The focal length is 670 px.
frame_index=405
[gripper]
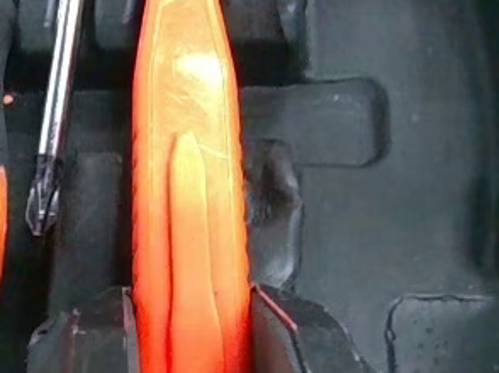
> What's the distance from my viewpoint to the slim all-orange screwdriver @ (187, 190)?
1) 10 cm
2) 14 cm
1) 10 cm
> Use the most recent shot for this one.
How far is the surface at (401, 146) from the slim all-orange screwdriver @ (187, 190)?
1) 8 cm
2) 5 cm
2) 5 cm
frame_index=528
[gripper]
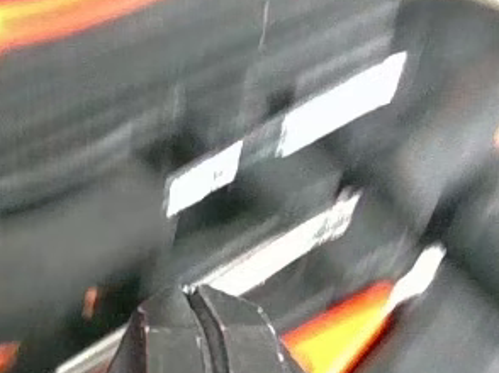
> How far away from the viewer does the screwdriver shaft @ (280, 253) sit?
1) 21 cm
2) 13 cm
2) 13 cm
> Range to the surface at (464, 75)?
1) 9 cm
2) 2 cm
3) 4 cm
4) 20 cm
4) 20 cm
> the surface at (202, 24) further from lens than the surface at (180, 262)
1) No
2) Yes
2) Yes
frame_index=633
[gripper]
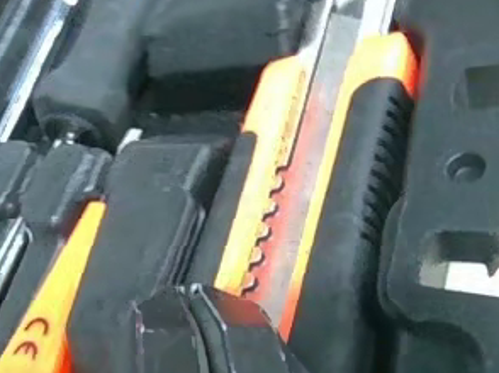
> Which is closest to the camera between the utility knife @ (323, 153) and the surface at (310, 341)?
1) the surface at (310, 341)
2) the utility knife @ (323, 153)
1) the surface at (310, 341)
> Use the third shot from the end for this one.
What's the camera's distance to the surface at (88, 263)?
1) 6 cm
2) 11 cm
2) 11 cm
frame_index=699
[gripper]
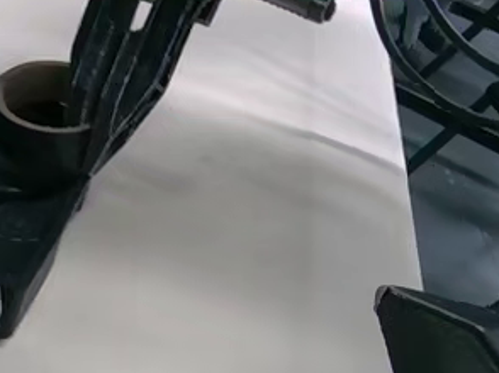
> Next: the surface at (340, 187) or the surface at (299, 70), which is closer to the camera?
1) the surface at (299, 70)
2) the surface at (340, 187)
2) the surface at (340, 187)
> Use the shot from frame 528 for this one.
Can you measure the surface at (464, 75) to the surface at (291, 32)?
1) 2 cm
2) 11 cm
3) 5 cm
3) 5 cm
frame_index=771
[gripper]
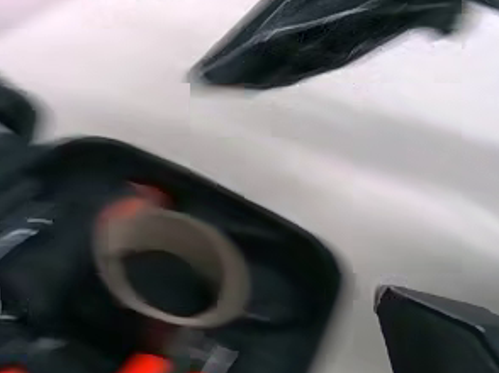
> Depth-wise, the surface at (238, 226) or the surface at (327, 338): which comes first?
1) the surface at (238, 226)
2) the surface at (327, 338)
2) the surface at (327, 338)
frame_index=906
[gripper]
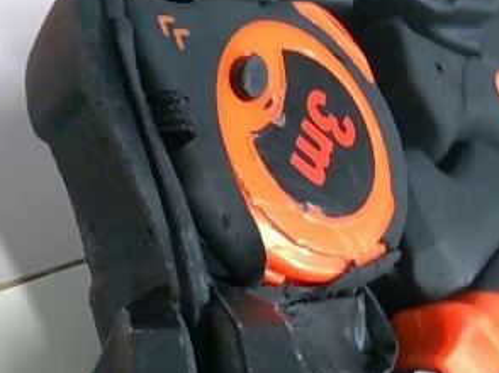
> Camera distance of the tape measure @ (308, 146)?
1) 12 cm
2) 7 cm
1) 12 cm
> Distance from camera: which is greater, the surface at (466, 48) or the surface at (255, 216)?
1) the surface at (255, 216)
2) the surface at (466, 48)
2) the surface at (466, 48)
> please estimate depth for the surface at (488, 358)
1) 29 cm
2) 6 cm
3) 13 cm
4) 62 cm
3) 13 cm
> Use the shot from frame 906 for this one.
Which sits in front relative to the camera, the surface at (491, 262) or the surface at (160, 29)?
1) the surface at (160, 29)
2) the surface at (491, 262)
1) the surface at (160, 29)
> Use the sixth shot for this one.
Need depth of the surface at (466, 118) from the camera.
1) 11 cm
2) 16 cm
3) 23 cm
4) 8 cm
2) 16 cm
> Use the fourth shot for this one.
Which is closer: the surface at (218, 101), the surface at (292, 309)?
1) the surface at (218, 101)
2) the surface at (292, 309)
2) the surface at (292, 309)
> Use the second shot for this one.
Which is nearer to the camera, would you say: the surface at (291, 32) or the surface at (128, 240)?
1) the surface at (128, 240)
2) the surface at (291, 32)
1) the surface at (128, 240)
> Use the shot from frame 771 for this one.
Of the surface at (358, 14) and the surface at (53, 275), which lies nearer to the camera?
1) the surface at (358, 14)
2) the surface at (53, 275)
1) the surface at (358, 14)
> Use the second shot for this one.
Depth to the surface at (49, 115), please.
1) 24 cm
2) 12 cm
2) 12 cm
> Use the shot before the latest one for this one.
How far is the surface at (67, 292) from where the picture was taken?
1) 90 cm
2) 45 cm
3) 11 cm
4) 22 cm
4) 22 cm
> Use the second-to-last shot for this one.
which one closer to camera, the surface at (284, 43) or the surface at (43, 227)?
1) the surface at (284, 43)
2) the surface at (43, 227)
1) the surface at (284, 43)
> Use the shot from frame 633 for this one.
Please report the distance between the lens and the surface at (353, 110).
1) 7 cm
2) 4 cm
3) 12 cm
3) 12 cm
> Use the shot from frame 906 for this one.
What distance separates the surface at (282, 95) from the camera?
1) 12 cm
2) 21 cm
1) 12 cm
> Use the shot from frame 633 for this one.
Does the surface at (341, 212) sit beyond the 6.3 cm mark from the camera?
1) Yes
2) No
1) Yes
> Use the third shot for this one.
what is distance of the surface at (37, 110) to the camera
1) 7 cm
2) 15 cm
2) 15 cm
